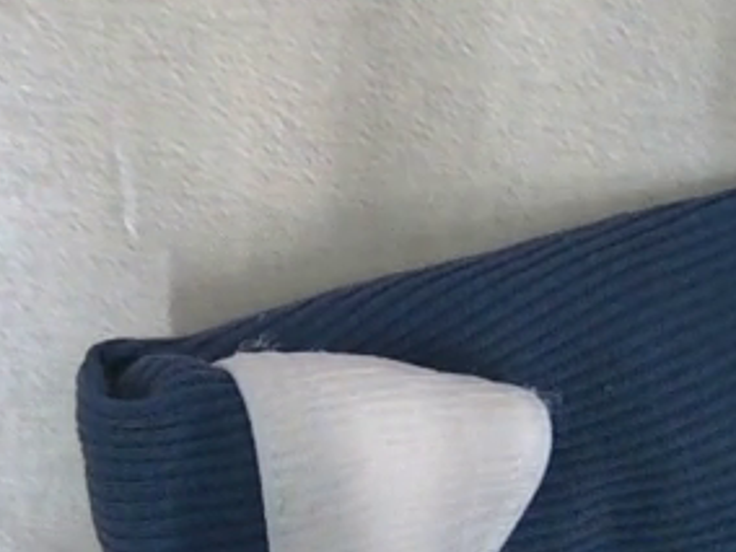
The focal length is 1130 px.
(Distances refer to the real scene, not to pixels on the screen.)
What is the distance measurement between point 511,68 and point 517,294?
0.091ft

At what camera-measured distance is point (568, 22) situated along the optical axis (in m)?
0.141

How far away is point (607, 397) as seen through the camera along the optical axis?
13.7 cm

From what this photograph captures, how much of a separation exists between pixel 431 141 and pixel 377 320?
2.4cm

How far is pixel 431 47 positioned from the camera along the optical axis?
0.464 feet

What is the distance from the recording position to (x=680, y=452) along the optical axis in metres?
0.138

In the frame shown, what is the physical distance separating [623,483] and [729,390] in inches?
0.68

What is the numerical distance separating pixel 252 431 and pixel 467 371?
0.033 meters

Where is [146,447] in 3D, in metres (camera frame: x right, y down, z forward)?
(-0.023, 0.018, 0.115)

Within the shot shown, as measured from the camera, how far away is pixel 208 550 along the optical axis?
112mm

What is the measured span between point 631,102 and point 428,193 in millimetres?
27

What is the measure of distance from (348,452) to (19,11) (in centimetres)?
6.8

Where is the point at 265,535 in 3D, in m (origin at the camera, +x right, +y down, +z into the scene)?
(-0.011, 0.026, 0.112)

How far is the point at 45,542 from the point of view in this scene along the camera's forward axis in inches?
5.94

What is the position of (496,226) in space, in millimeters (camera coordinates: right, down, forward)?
(16, -6, 146)

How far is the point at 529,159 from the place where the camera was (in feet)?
0.473

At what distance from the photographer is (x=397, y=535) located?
0.394ft

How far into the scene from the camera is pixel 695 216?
0.465 feet
